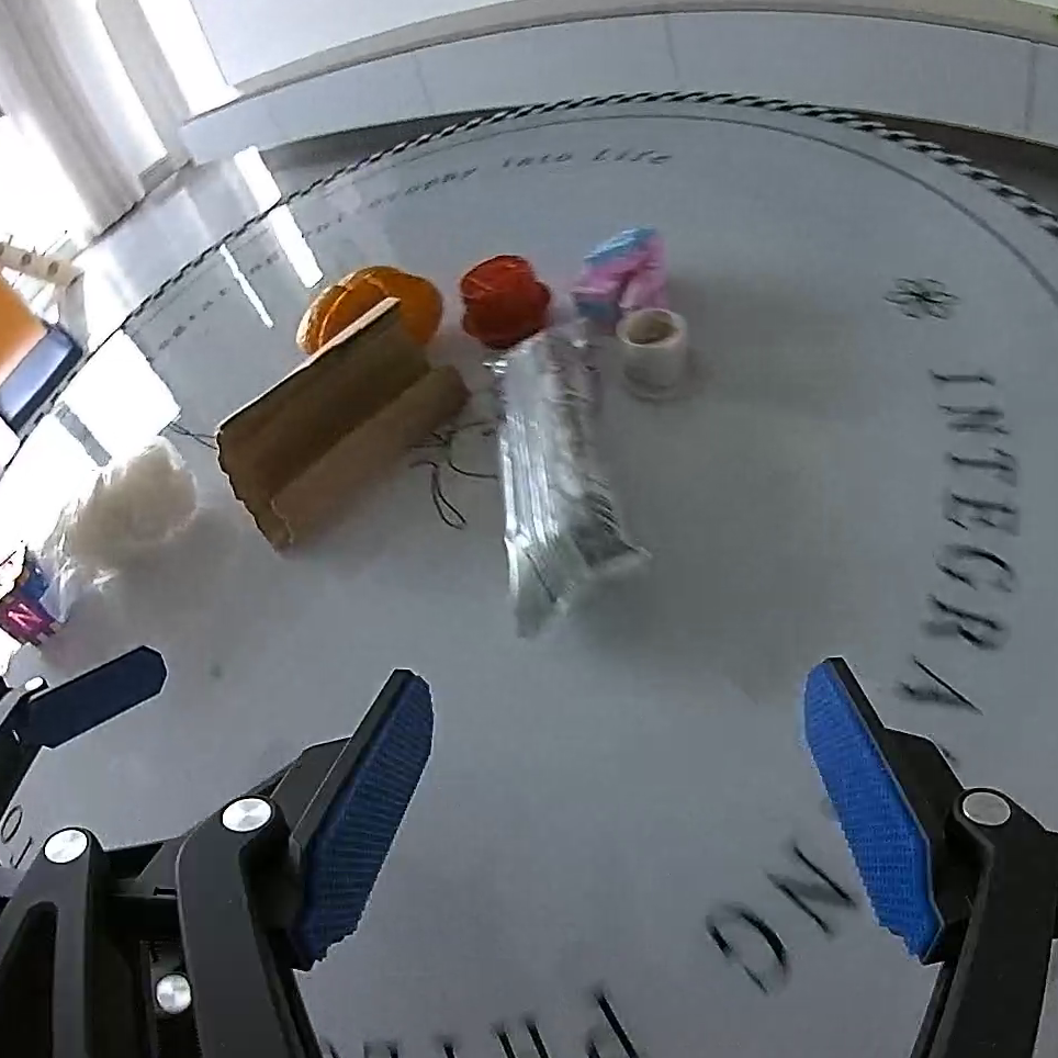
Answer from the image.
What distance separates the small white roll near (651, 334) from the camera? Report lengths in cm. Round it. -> It's 26 cm away.
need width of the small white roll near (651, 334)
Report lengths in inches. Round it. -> Maybe 1 in.
